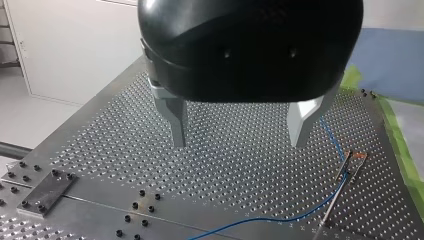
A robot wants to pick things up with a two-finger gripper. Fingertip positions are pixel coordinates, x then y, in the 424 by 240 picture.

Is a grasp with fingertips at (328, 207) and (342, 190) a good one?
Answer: Yes

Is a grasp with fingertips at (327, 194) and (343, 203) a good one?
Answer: Yes

